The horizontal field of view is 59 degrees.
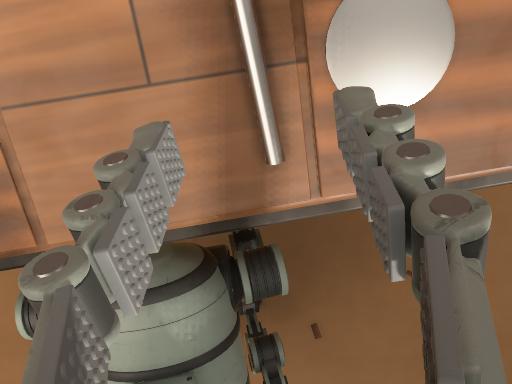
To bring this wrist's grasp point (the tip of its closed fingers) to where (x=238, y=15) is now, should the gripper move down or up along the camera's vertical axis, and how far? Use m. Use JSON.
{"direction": "up", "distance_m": 0.112}

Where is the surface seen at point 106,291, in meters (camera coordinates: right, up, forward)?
(-0.038, -0.025, 0.115)

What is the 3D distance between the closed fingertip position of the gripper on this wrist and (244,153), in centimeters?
21.4

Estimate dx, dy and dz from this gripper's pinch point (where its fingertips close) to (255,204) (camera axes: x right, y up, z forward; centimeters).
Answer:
(0.0, -2.2, 23.0)

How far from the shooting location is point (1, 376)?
1383 mm

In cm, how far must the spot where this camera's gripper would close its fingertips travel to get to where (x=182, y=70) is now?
20.9

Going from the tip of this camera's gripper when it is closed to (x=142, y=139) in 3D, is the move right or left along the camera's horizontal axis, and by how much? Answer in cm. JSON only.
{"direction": "left", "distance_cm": 3.7}

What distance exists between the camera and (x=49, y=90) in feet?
1.086

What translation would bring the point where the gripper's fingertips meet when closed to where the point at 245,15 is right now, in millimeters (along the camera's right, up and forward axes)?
(-7, 111, 165)

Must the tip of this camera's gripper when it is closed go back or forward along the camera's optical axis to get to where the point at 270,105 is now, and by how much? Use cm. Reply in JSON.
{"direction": "forward", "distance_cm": 19.1}

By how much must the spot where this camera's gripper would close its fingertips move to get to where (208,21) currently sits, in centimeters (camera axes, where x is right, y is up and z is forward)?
(-3.4, 11.1, 17.5)

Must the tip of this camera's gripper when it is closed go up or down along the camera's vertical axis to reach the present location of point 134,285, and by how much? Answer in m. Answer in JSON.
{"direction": "down", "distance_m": 0.035}

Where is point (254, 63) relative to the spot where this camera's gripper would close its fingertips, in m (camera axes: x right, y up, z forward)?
(-0.001, 0.081, 0.177)

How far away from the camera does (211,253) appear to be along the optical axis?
750mm

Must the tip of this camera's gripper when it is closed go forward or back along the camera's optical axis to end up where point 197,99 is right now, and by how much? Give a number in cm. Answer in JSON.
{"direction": "forward", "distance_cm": 19.4}

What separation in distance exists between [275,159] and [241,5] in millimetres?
115

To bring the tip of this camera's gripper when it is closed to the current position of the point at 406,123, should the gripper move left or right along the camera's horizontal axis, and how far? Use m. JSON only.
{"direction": "right", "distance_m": 0.042}

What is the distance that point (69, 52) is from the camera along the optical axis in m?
0.323
